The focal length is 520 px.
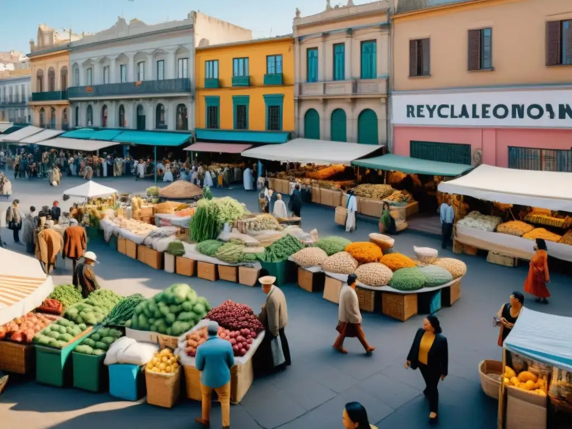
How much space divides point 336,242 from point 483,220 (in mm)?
5329

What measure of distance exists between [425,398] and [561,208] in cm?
766

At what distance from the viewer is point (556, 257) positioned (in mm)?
13188

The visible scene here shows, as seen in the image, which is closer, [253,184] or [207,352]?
[207,352]

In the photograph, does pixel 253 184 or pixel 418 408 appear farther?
pixel 253 184

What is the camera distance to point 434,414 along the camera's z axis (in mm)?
6855

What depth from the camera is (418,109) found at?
2255 cm

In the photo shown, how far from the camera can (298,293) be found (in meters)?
12.1

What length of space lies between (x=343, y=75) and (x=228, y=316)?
20.1 m

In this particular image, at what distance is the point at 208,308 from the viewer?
877 cm

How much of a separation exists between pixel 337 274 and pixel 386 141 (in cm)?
1449

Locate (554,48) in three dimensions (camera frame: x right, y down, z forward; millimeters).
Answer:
(9326, -5762, 18047)

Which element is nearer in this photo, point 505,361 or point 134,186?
point 505,361

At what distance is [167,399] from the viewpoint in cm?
725

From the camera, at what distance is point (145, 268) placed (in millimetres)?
14336

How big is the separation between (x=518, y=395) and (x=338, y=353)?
3.22 metres

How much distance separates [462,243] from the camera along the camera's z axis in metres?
15.5

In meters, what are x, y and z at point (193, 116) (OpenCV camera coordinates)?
(-6.09, -6.46, 34.31)

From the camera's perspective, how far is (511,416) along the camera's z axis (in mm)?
6438

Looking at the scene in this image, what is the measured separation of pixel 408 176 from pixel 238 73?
45.1 feet

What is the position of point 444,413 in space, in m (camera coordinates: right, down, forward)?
(2.15, 2.71, 7.08)

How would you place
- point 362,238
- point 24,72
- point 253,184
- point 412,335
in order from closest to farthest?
1. point 412,335
2. point 362,238
3. point 253,184
4. point 24,72

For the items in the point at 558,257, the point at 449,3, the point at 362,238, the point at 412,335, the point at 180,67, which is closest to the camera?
the point at 412,335
